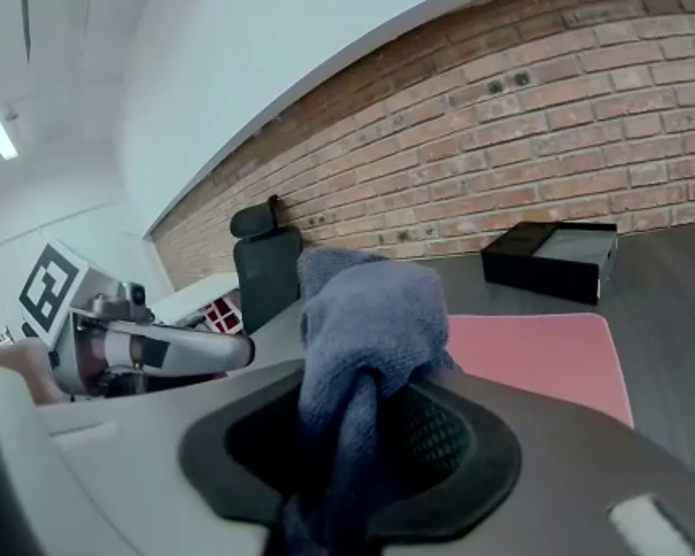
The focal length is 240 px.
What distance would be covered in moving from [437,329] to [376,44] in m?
0.76

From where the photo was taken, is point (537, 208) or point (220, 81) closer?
point (537, 208)

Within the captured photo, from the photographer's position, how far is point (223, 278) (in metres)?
1.65

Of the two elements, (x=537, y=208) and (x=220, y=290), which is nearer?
(x=537, y=208)

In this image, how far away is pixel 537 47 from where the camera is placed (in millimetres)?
329

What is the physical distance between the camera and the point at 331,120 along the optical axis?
744 mm

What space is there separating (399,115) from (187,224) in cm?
209.0

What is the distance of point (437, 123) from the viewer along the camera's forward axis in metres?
0.57

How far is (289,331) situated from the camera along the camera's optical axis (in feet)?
2.14

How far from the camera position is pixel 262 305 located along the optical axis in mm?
1126

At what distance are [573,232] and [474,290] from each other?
276 millimetres

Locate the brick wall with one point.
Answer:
(611,110)

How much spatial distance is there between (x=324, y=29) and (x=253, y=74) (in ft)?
1.15

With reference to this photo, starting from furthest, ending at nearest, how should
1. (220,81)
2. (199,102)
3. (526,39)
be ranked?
(199,102) > (220,81) > (526,39)

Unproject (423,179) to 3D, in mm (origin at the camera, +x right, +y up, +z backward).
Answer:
(231, 294, -676)

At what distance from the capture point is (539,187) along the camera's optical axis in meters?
0.51

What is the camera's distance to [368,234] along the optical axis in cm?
89.0

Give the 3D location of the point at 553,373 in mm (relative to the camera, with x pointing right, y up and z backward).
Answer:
(277, -140, -269)
